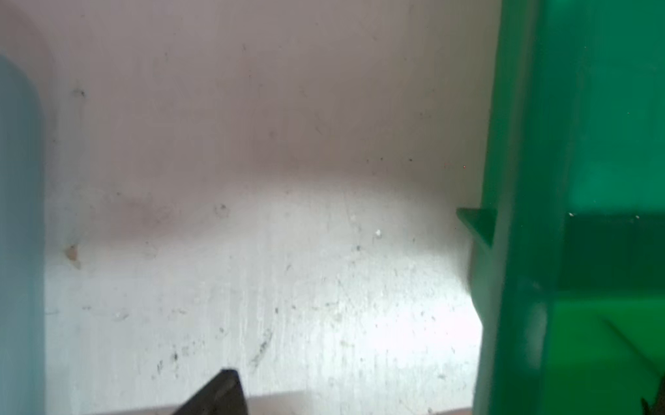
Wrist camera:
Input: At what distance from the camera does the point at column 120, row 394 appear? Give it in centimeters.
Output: 15.9 cm
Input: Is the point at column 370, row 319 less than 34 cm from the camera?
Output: yes
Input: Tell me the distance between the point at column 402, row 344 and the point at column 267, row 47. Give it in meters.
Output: 0.101 m
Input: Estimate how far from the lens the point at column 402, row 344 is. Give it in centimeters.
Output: 15.8 cm
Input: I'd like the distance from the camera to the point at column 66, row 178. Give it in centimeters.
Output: 14.1 cm
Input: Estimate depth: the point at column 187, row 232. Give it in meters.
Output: 0.146 m
